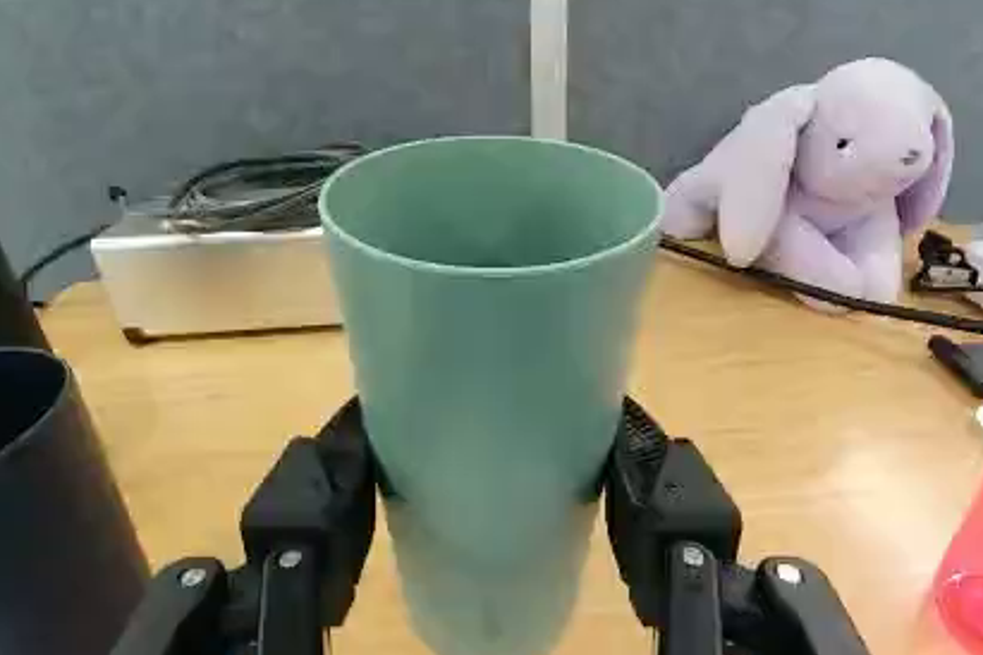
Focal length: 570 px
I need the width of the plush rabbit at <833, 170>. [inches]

Best guess: 8 in.

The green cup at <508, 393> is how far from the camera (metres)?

Estimated at 0.12 m.

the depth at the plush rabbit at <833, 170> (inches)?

Approximately 19 in.

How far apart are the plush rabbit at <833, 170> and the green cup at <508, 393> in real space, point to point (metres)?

Somewhere around 0.47 m.

